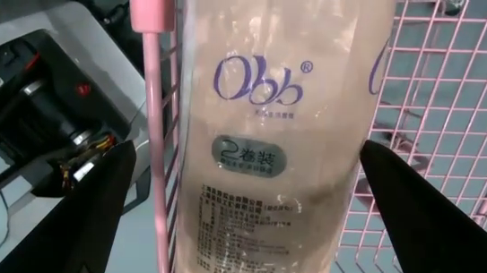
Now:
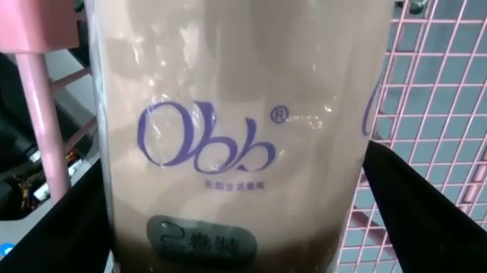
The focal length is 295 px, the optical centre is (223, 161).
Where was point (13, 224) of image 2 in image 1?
[53, 200]
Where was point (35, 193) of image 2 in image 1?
[75, 174]
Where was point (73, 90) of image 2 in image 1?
[116, 80]
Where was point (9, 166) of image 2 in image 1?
[55, 147]
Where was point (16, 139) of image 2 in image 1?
[61, 123]
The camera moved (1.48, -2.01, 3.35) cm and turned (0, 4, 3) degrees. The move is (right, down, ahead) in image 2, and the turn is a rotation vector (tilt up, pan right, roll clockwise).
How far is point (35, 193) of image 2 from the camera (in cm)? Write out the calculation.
In image 1: (75, 174)
Lens distortion: small
Without the rotation = (75, 174) rotated by (0, -4, -3) degrees = (49, 183)
Shift in x = 49 - 35 = 14 px
Pixels from centre = 49 - 223 = -174 px
Depth = (focal length × move right - pixels from centre × move ahead) / shift = (295 × 1.48 - (-174) × 3.35) / 14 = (436.6 - (-582.9)) / 14 = 1019.5 / 14 = 72.8 cm
